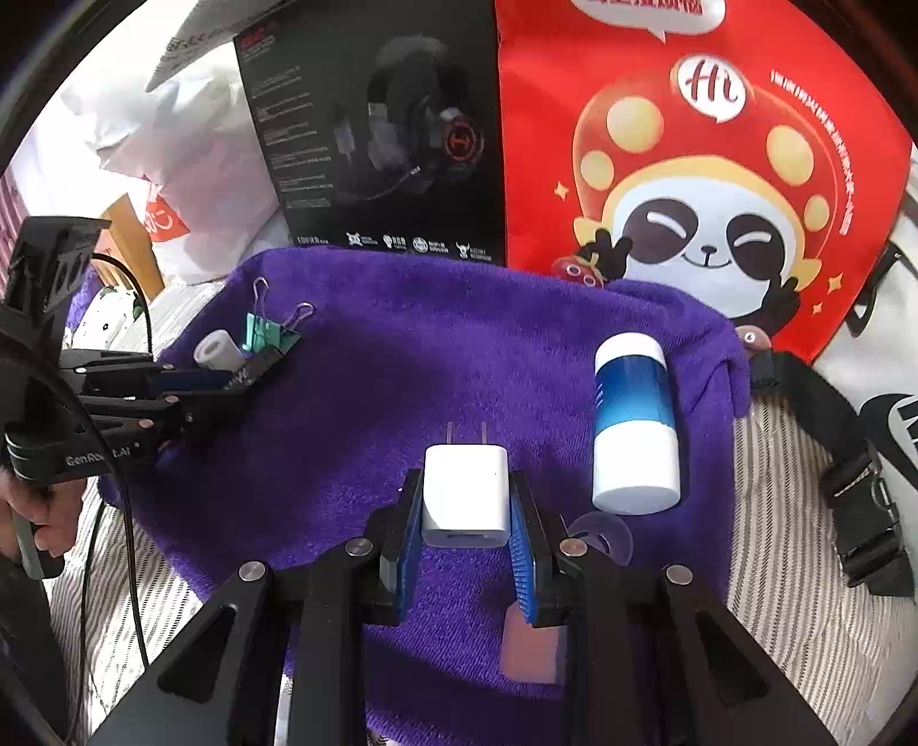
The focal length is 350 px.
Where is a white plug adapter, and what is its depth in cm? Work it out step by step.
Position in the image: (466, 480)
Edge pixels: (465, 547), (467, 444)
Apparent span = √((467 − 465)² + (547 − 444)²) = 103 px
Real span ≈ 3.3 cm
Distance = focal length × real span ÷ apparent span = 350 × 3.3 ÷ 103 = 11.2 cm
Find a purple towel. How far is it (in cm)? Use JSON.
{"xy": [409, 345], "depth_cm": 20.1}
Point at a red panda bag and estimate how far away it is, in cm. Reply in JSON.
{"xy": [709, 148], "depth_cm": 10.3}
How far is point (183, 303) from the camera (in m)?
0.29
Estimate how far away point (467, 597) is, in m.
0.12
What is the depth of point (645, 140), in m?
0.12
